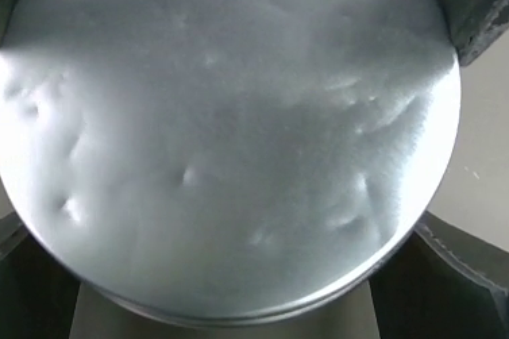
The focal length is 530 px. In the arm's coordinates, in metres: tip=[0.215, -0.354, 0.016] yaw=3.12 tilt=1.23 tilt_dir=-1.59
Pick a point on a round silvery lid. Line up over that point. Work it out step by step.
Round silvery lid: at (224, 85)
Spot straight below the gripper: (224, 180)
Offset right in the picture ≈ 0.002 m
Offset up in the picture ≈ 0.001 m
Picture right, in the arm's axes = (cos(yaw), sin(yaw)) = (cos(3.12), sin(3.12)) = (-1.000, 0.022)
Picture up, in the arm's axes = (-sin(yaw), cos(yaw)) = (-0.022, -1.000)
Move = offset right × picture right + offset up × picture up = 0.002 × (-1.000, 0.022) + 0.001 × (-0.022, -1.000) = (-0.002, -0.001) m
New position = tip + move = (0.215, -0.354) + (-0.002, -0.001) = (0.213, -0.355) m
Length of the move = √((-0.002)² + (-0.001)²) = 0.002 m
Lined up before the move (within 0.02 m)? 0.002 < 0.02, so yes
